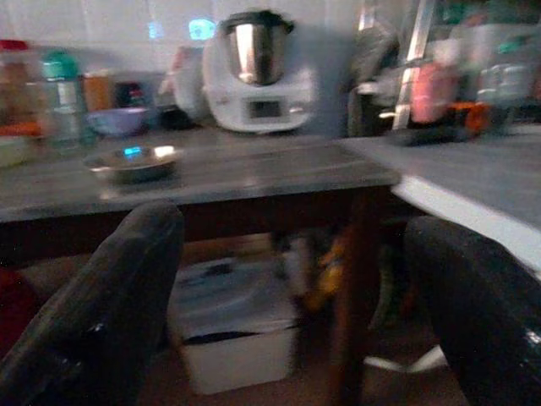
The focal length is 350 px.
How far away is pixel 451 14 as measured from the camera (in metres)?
0.98

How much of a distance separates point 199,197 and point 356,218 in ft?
0.89

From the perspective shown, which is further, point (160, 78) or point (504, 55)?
point (160, 78)

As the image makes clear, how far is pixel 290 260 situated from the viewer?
1.08 meters

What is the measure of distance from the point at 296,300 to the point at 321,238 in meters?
0.21

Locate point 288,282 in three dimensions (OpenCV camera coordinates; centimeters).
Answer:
(4.5, 24.3, 106.1)

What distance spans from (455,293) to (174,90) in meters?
1.06

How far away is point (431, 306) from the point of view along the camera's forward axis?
0.09 meters

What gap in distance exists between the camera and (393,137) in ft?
2.54

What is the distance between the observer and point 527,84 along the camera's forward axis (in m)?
0.95

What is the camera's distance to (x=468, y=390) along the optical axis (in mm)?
70

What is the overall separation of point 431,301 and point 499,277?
0.073 ft

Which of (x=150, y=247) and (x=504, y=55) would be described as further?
(x=504, y=55)

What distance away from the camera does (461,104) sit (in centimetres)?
84.7

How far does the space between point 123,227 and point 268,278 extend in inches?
38.46

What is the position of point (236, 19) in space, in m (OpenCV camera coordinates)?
(-0.096, -0.465, 0.853)

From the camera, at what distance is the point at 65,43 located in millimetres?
973

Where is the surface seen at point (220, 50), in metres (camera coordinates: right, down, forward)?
(-0.146, -0.413, 0.914)

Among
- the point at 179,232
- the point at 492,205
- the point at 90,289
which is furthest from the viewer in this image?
the point at 492,205

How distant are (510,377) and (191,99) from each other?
3.518 feet

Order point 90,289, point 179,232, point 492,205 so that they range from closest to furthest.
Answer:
1. point 90,289
2. point 179,232
3. point 492,205

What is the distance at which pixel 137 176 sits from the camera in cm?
52.9
